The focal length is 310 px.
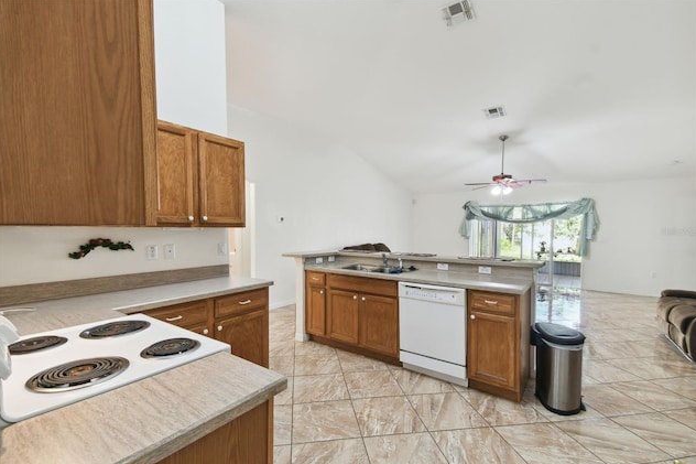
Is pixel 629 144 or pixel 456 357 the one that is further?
pixel 629 144

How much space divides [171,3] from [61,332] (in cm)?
254

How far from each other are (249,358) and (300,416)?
23.4 inches

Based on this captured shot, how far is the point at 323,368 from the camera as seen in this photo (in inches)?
118

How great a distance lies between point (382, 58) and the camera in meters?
3.57

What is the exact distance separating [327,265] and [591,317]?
4.03 meters

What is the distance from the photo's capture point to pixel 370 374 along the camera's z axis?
2.89m

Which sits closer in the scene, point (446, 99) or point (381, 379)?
point (381, 379)

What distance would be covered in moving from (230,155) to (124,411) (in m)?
2.27

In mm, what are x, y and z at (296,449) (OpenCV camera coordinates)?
(-315, 1336, 1922)

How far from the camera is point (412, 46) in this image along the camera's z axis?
11.0 ft

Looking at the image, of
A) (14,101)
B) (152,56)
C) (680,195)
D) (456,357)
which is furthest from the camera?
(680,195)

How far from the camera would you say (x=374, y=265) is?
3.72 meters

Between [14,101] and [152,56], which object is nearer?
[14,101]

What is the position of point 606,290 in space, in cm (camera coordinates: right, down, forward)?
(530, 120, 640)

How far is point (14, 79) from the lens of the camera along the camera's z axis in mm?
487

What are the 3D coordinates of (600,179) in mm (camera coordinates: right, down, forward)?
(5092, -1065, 6280)

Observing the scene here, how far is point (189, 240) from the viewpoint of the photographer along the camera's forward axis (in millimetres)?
2678

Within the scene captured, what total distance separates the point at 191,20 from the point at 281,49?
38.5 inches

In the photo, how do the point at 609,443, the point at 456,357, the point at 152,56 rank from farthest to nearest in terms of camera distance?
the point at 456,357, the point at 609,443, the point at 152,56

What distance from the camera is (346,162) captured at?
6.62 metres

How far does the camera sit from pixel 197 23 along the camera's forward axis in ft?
8.70

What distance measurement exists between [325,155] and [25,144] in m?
5.78
